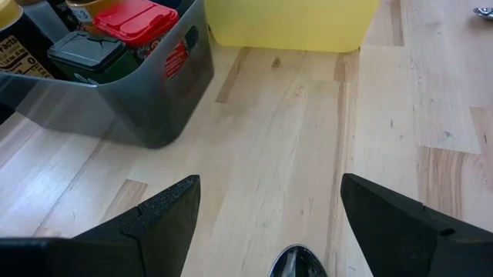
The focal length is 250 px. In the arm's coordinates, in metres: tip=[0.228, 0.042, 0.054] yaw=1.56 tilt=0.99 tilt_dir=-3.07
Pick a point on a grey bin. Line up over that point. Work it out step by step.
Grey bin: at (132, 111)
Spot straight below the gripper: (278, 232)
Gap right in the picture ~ -0.098 m
Gap up in the picture ~ 0.076 m
Picture right, in the arm's axes = (cos(yaw), sin(yaw)) = (cos(1.56), sin(1.56)) = (0.011, 1.000)
Picture up, in the arm's axes = (-sin(yaw), cos(yaw)) = (-1.000, 0.011)
Move = gap right * picture right + gap up * picture up = -0.098 * (0.011, 1.000) + 0.076 * (-1.000, 0.011) = (-0.077, -0.097) m
Target = tip + move = (0.228, 0.042) + (-0.077, -0.097) = (0.151, -0.055) m
Distance to move = sqrt((-0.077)**2 + (-0.097)**2) = 0.124 m
Lined up before moving (within 0.02 m)? 0.124 >= 0.02, so no
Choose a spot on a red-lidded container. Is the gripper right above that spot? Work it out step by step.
Red-lidded container: at (137, 20)
Spot straight below the gripper: (278, 232)
Gap right in the picture ~ -0.091 m
Gap up in the picture ~ 0.134 m
Picture right, in the arm's axes = (cos(yaw), sin(yaw)) = (cos(1.56), sin(1.56)) = (0.011, 1.000)
Picture up, in the arm's axes = (-sin(yaw), cos(yaw)) = (-1.000, 0.011)
Move = gap right * picture right + gap up * picture up = -0.091 * (0.011, 1.000) + 0.134 * (-1.000, 0.011) = (-0.135, -0.090) m
Target = tip + move = (0.228, 0.042) + (-0.135, -0.090) = (0.093, -0.048) m
Distance to move = sqrt((-0.135)**2 + (-0.090)**2) = 0.162 m
Lined up (within 0.02 m)? 0.162 >= 0.02, so no
